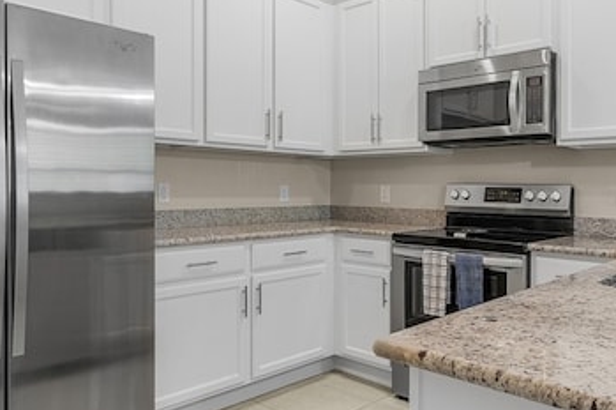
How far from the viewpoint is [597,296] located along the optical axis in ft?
4.05

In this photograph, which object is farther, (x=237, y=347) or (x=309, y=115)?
(x=309, y=115)

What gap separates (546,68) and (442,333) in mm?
2153

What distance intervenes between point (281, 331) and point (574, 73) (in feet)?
6.76

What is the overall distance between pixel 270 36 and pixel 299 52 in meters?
0.25

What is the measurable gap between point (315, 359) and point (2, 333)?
1.85 metres

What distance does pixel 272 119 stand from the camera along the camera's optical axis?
335cm

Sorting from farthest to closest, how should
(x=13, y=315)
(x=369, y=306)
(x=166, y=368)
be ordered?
(x=369, y=306)
(x=166, y=368)
(x=13, y=315)

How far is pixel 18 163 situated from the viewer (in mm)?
1906

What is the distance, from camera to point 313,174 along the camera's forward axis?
407cm

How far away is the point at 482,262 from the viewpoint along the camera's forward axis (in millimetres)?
2651

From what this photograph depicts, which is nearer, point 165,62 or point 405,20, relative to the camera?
point 165,62

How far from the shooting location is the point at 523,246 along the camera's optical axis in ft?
8.32

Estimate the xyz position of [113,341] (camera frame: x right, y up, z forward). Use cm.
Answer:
(-75, -53, 218)

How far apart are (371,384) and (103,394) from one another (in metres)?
1.65

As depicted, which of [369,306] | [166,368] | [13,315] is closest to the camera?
[13,315]

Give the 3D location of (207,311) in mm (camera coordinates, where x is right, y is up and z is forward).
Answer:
(-498, -532, 2780)

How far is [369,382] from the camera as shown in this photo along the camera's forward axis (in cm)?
330

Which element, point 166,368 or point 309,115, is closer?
point 166,368

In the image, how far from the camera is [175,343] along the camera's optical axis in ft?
8.70

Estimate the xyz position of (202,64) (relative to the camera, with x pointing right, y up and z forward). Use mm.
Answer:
(-567, 759, 2990)

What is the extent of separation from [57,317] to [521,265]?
77.3 inches

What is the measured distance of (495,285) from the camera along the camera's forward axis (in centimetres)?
264
